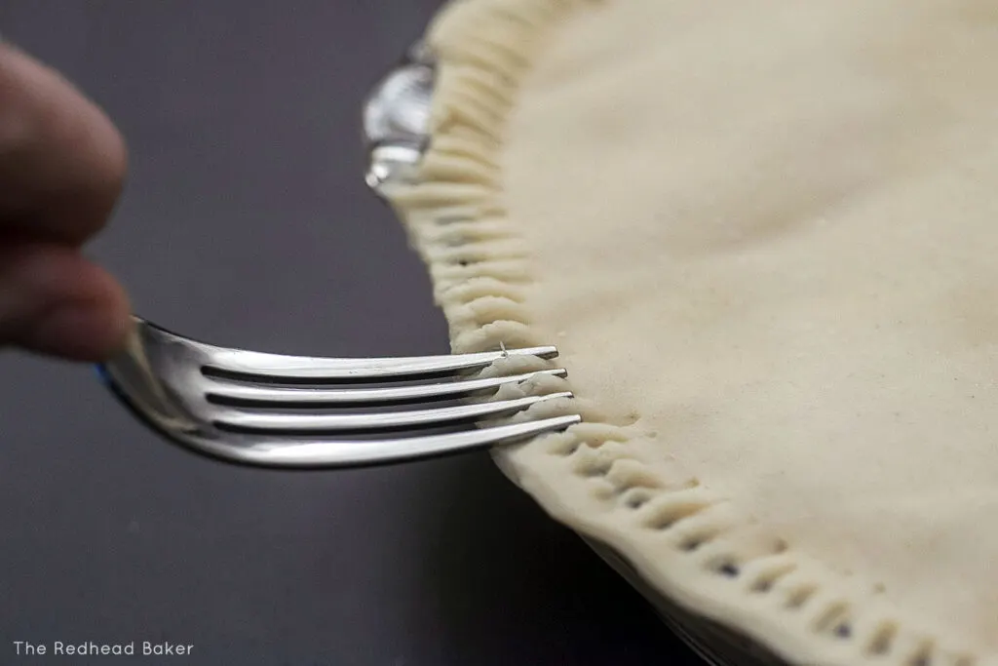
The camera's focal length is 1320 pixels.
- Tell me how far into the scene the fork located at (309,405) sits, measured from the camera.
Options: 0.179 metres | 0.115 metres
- 0.179 metres
